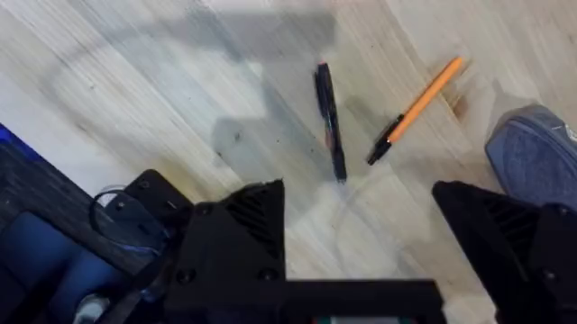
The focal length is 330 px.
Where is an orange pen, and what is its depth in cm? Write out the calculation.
Pixel: (398, 127)
Edges: (368, 159), (462, 60)
Span in pixels = sqrt((462 - 368)^2 + (159 - 60)^2) = 137 px
Real span ≈ 14.2 cm
Depth = focal length * real span / span in pixels = 330 * 14.2 / 137 = 34.2 cm
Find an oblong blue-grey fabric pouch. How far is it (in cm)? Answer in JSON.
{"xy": [532, 144], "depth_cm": 33.8}
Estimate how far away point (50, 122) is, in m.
0.321
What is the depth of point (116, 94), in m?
0.320
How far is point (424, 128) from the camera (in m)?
0.371
